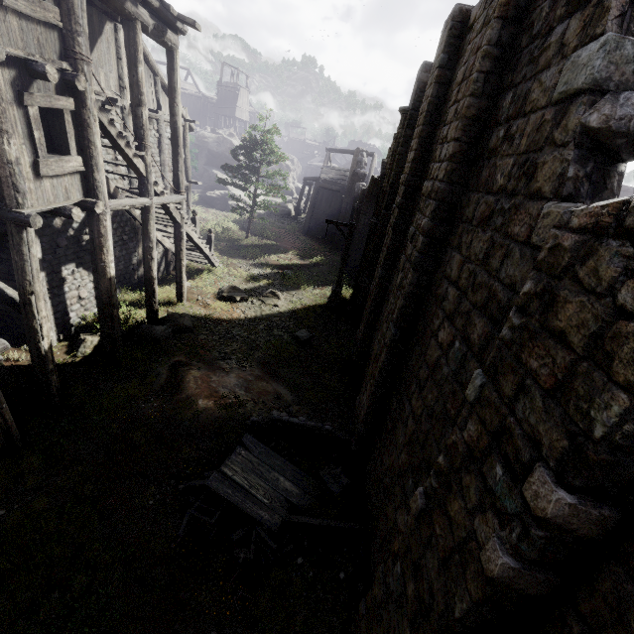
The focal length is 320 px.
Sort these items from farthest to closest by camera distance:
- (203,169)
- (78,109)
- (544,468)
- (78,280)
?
(203,169) > (78,280) > (78,109) > (544,468)

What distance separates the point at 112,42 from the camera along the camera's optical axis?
10773 millimetres

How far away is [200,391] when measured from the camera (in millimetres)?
10021

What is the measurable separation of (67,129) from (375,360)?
30.2 ft

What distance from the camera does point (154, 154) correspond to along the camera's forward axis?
14223 millimetres

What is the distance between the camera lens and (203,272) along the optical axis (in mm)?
17683

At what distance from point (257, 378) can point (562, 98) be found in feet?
34.7

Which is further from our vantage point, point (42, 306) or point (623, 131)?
point (42, 306)

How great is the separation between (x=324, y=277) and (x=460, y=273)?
56.9 feet

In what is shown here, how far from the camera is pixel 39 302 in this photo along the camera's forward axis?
24.2ft

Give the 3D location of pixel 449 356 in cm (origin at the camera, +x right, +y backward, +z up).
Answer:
(196, -470, -58)

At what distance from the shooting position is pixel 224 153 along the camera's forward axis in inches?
1406

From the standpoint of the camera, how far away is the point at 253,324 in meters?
14.7

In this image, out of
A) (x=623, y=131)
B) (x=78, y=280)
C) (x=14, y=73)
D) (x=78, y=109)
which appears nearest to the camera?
(x=623, y=131)

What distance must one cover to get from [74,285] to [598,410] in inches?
542

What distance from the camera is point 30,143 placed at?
6.63m

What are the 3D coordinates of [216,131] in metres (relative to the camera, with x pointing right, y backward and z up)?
(-11.75, -37.08, 21.75)

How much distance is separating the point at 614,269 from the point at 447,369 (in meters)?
3.04

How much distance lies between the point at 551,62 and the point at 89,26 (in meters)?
13.0

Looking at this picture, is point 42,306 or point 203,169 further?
point 203,169

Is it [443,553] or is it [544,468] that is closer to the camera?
[544,468]

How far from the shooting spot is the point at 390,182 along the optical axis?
1416 cm

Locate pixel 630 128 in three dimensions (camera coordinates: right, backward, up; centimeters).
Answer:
(270, -274, 163)
